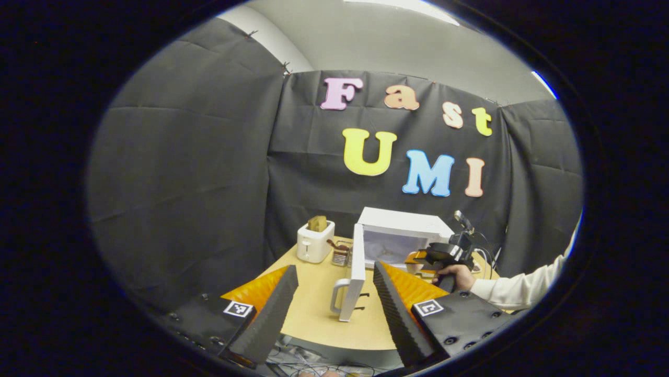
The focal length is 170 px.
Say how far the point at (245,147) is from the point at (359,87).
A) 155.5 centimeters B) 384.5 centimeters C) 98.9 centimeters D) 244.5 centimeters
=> C
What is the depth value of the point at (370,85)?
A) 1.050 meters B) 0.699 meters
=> A
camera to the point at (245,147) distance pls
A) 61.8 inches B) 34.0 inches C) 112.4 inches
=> B
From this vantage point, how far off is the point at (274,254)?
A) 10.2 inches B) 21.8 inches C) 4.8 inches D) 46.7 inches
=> D
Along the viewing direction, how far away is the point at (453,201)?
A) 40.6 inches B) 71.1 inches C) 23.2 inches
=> A
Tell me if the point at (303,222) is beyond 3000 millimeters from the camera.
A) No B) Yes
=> A
